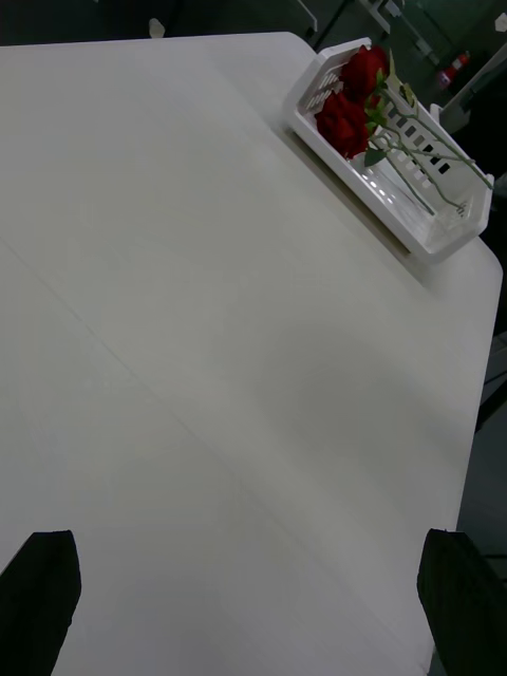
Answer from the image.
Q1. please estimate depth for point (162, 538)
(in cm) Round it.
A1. Around 30 cm

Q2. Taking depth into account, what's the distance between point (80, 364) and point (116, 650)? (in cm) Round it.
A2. Around 19 cm

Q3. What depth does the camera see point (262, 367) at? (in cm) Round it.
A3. Around 42 cm

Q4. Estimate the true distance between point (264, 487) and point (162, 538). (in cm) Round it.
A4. Around 10 cm

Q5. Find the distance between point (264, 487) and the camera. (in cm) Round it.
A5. Around 36 cm

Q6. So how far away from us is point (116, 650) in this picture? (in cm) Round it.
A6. Around 26 cm

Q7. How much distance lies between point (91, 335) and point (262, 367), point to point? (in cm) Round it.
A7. Around 17 cm

